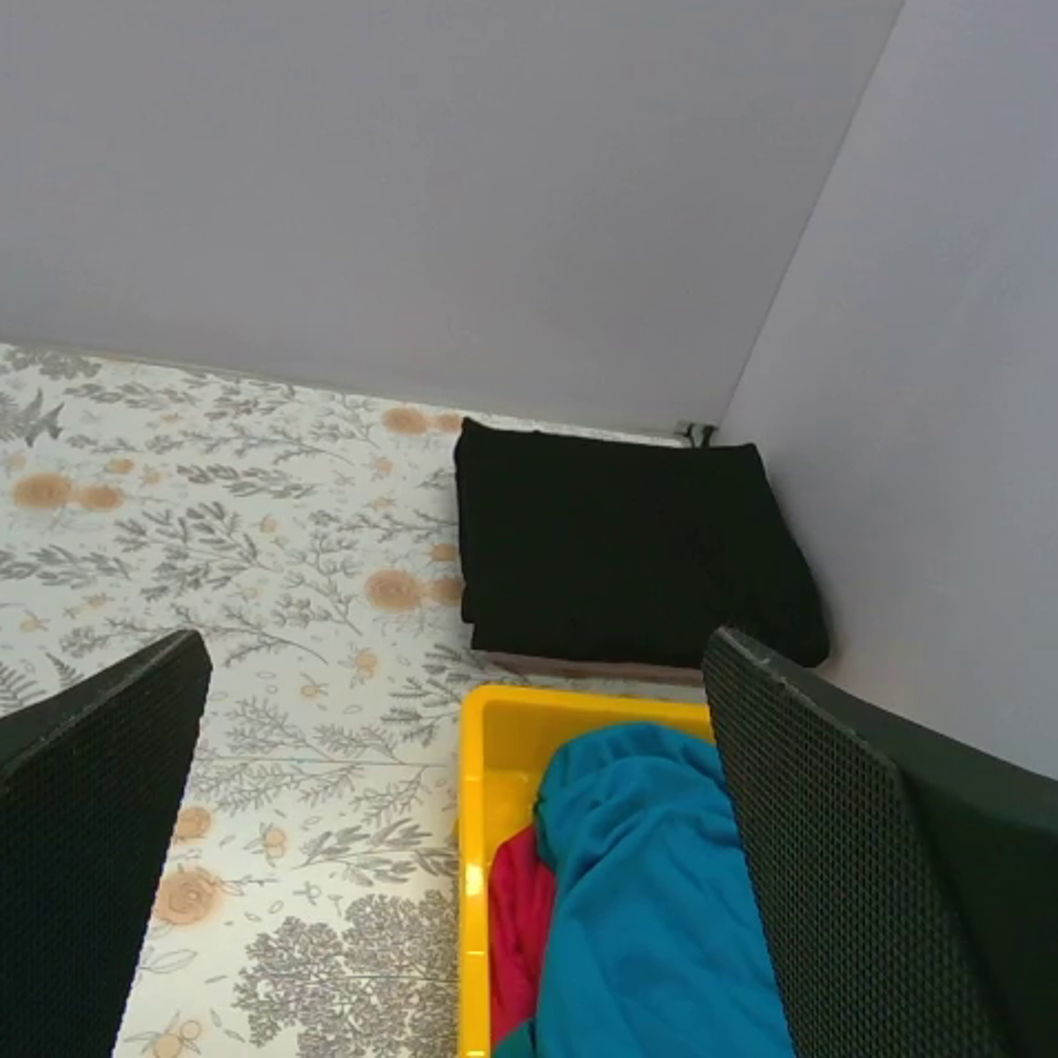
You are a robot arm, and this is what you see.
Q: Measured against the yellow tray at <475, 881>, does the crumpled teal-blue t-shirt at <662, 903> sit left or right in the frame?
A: Right.
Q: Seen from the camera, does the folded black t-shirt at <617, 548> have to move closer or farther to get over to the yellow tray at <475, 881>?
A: Closer.
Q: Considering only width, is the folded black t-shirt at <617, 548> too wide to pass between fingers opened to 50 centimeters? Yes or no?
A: No.
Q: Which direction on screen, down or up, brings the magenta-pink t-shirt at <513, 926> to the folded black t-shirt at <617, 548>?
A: Up.
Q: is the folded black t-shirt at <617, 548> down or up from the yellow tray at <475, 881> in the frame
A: Up.
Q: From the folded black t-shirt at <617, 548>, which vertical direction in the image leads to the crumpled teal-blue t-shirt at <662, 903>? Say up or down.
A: Down.
